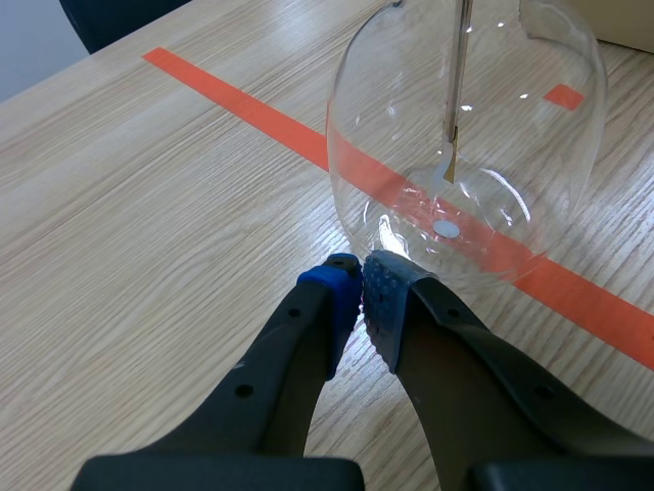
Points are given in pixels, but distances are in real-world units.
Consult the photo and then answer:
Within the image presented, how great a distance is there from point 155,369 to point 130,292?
0.159 ft

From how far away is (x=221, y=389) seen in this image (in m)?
0.068

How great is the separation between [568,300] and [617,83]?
147 millimetres

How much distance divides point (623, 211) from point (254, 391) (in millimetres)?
179

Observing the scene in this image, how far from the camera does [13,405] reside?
17.3 centimetres

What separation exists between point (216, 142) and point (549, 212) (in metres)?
0.197

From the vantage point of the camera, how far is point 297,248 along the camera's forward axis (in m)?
0.194

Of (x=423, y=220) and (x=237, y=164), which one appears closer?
(x=423, y=220)

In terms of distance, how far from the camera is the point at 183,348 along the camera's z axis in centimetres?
17.4

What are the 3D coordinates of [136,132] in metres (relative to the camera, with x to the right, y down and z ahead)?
(-0.139, -0.087, 0.285)

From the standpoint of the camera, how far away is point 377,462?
0.134m

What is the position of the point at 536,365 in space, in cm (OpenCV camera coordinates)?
(3.8, 2.1, 7.4)

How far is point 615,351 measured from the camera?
0.139 m

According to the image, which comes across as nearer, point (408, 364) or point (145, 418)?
point (408, 364)

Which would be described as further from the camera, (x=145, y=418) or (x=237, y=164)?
(x=237, y=164)

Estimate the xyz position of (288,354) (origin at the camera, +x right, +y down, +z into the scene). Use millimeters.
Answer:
(-8, 19, 76)

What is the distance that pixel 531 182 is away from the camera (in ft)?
0.622

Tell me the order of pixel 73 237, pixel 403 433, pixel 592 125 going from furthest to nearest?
1. pixel 73 237
2. pixel 592 125
3. pixel 403 433

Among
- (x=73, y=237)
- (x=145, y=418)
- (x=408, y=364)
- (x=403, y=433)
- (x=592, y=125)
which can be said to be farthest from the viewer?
(x=73, y=237)

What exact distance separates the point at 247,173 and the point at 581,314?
0.180 metres

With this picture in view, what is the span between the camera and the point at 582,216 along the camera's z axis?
0.571 feet

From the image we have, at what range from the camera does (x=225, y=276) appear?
0.193 m

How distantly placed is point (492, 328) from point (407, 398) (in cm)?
4.2
